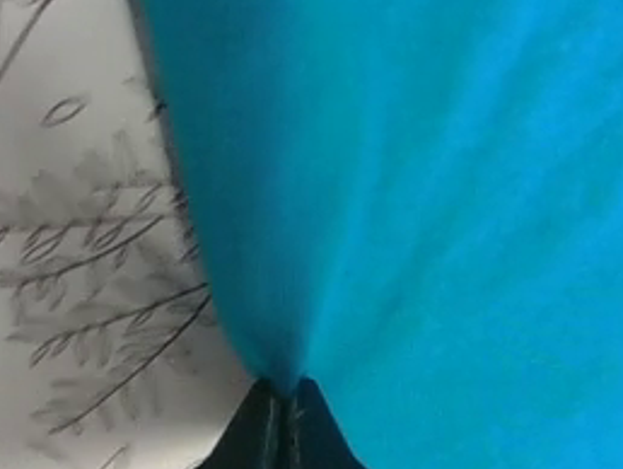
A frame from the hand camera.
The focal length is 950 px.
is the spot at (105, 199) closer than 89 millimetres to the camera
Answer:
No
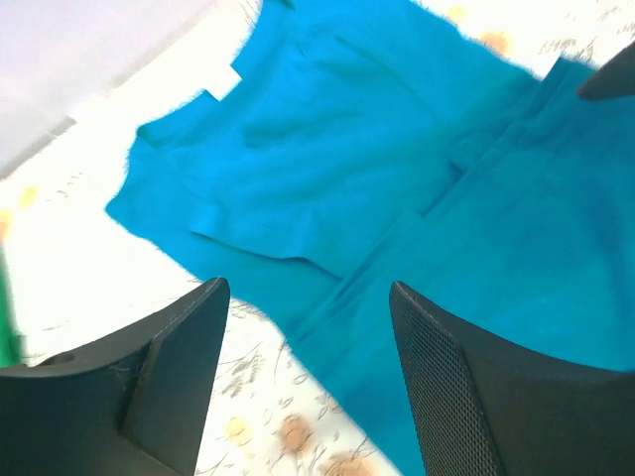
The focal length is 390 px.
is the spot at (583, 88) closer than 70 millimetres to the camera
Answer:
No
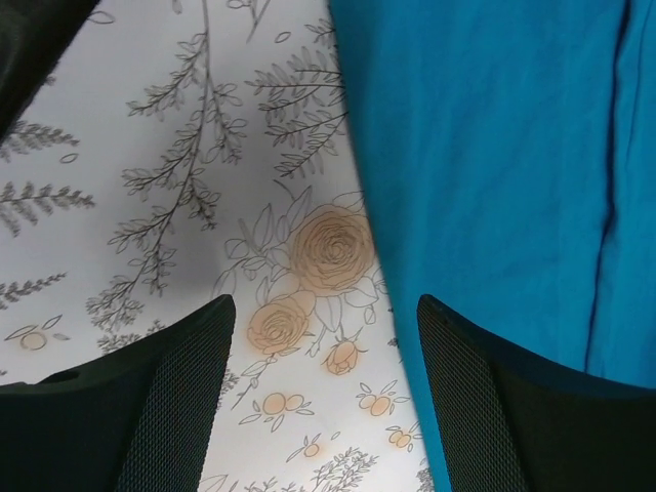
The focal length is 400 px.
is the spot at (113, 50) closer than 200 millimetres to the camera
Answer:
Yes
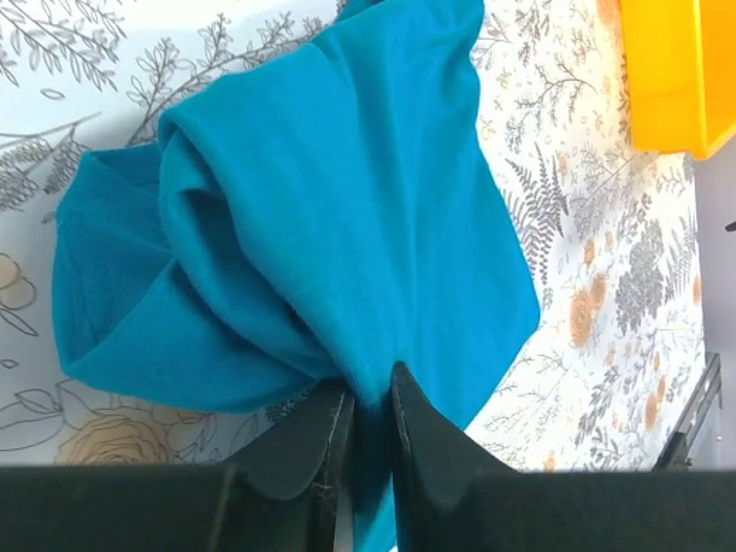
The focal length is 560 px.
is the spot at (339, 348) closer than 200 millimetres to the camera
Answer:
Yes
